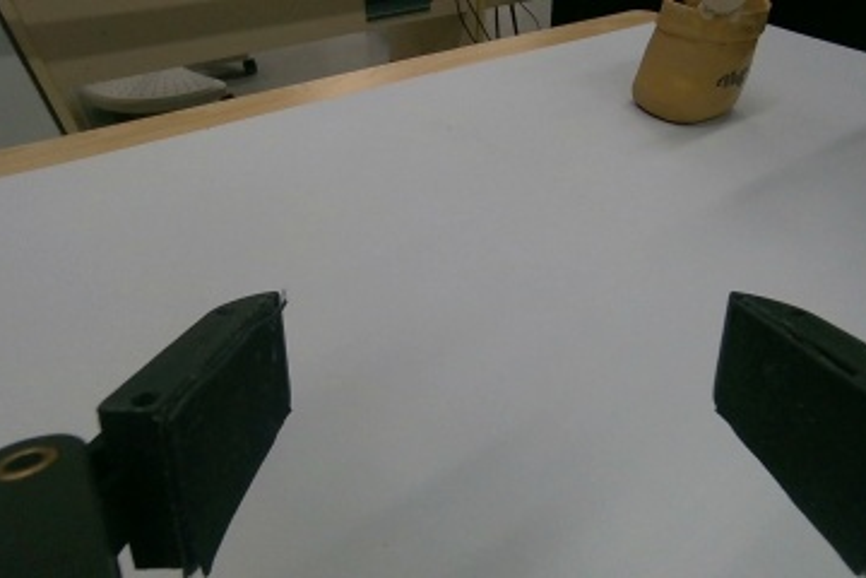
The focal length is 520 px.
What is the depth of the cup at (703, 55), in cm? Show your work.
Physical span ≈ 7.5 cm
Endpoints: (651, 37), (749, 72)
Span in the image = sqrt((749 - 651)^2 + (72 - 37)^2) = 104 px
Distance from the camera = focal length * physical span / span in the image = 520 * 7.5 / 104 = 37.5 cm
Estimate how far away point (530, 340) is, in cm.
23.4
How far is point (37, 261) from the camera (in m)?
0.273
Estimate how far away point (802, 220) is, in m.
0.304
